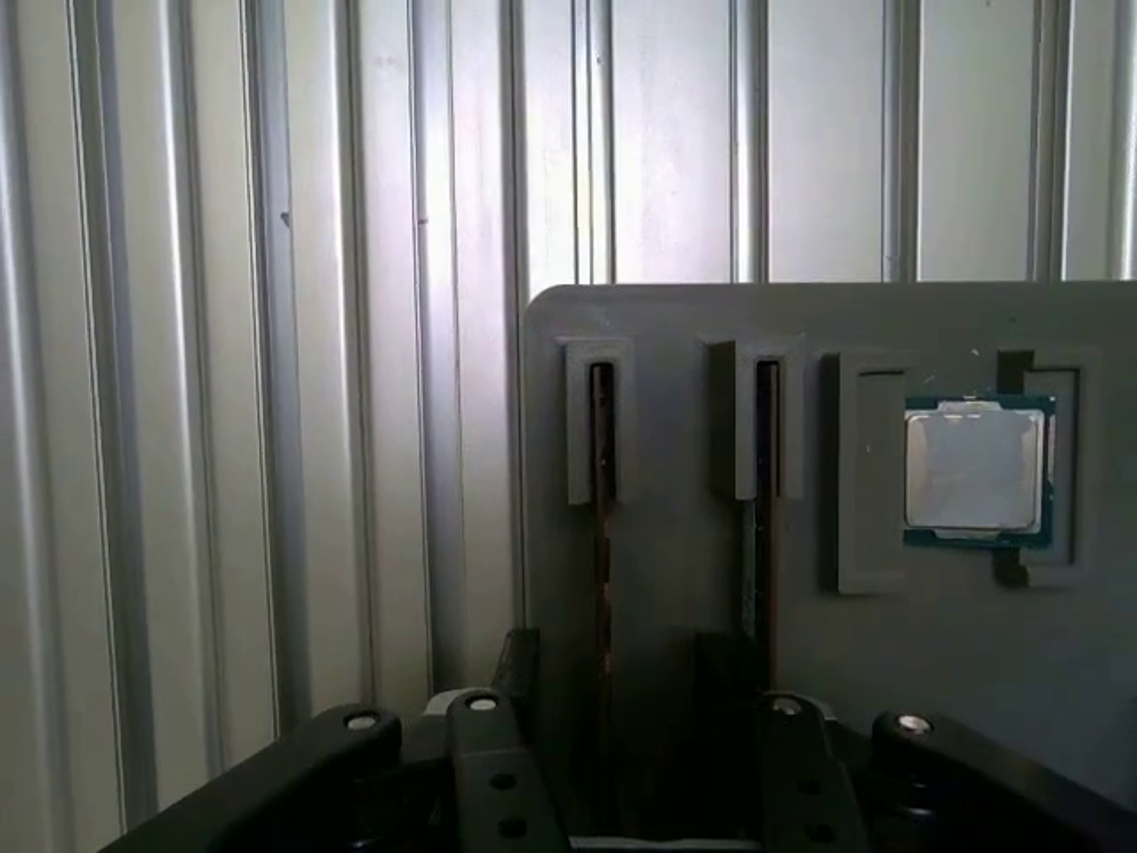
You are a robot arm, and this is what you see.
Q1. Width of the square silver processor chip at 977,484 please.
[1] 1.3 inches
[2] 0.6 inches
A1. 1

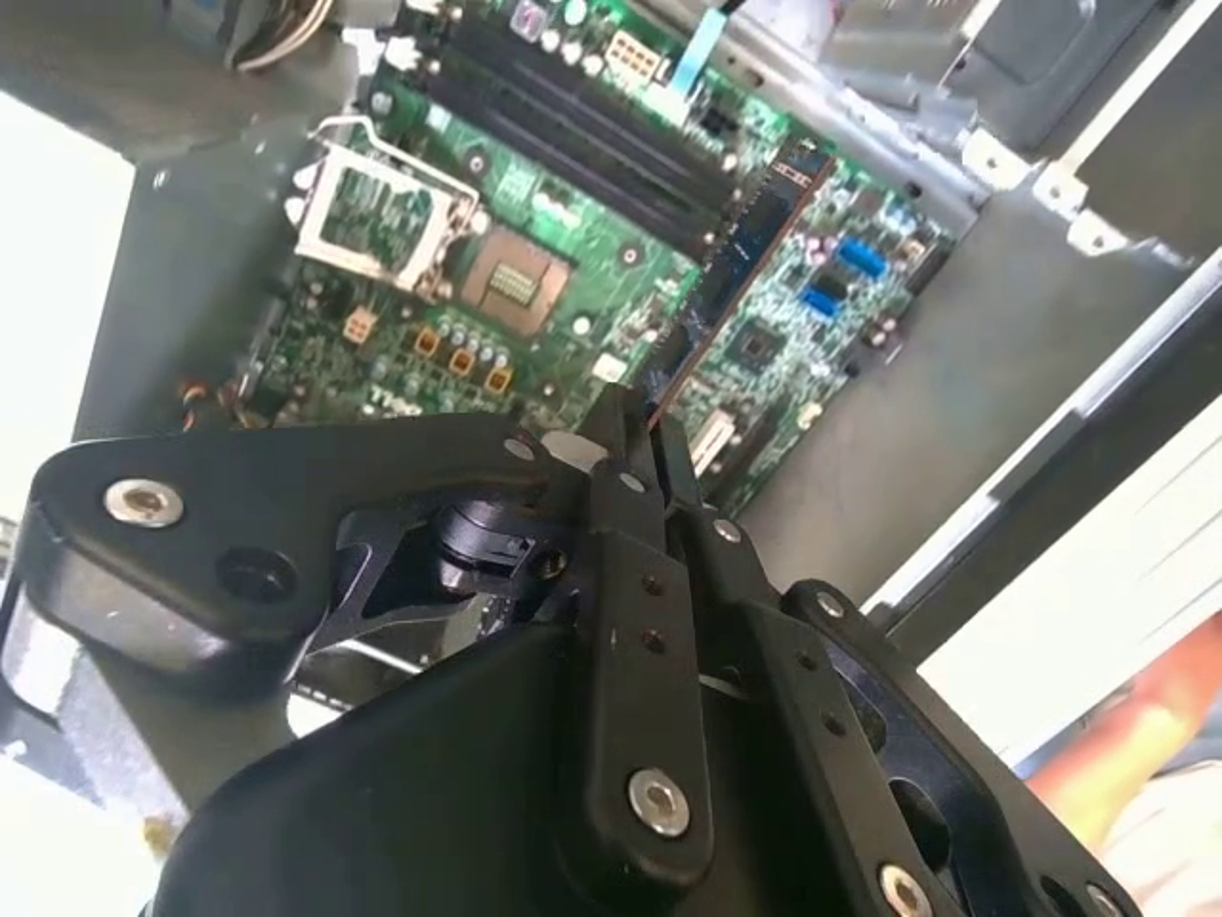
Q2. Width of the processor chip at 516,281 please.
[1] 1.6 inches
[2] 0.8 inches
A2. 1

